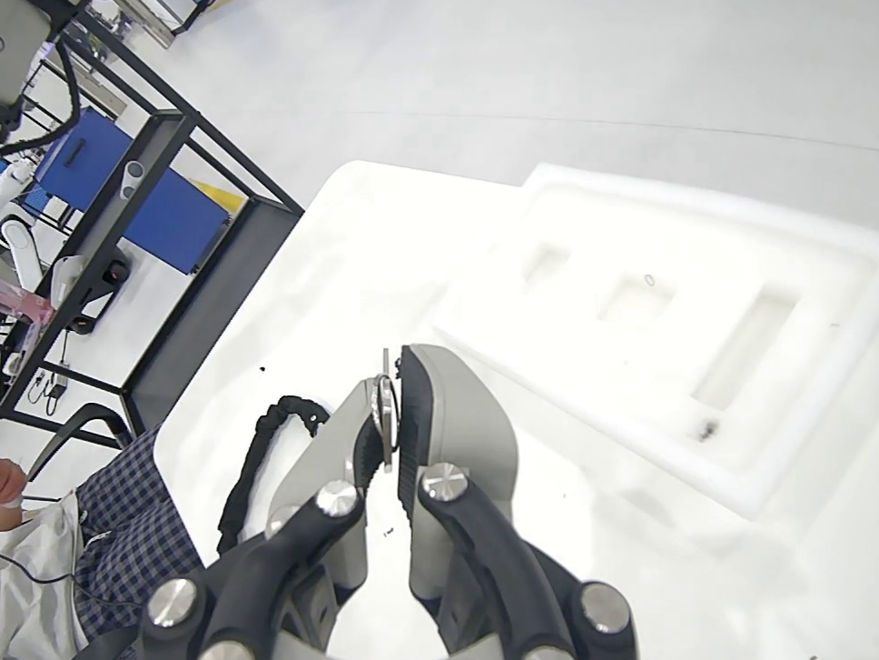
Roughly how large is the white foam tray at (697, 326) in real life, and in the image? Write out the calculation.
Physical span ≈ 30.2 cm
Edges: (524, 200), (840, 387)
Span in pixels = √((840 - 524)² + (387 - 200)²) = 367 px
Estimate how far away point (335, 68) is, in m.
2.277
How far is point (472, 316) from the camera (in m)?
0.422
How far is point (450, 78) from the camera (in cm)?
167.0
